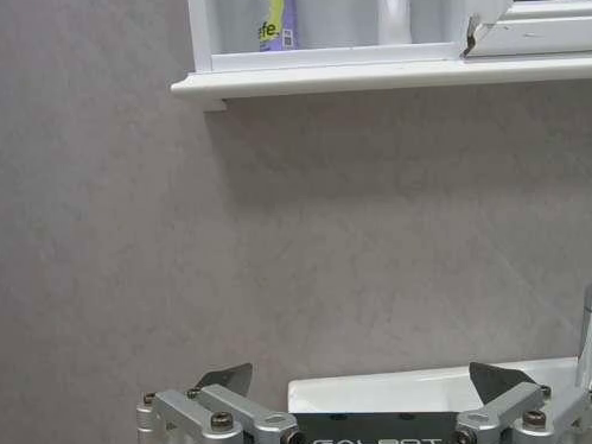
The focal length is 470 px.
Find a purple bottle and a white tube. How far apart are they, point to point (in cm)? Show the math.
Purple bottle: pixel (279, 32), depth ≈ 49.6 cm
White tube: pixel (392, 27), depth ≈ 49.8 cm
Gap in the image plane ≈ 12.1 cm
Depth gap = 49.8 − 49.6 = 0.2 cm
Straight-line distance = √(gap in the image plane² + depth gap²) = √(12.1² + 0.2²) = 12.1 cm
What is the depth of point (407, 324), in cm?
64.5
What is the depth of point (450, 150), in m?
0.599
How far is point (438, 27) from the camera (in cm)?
56.5
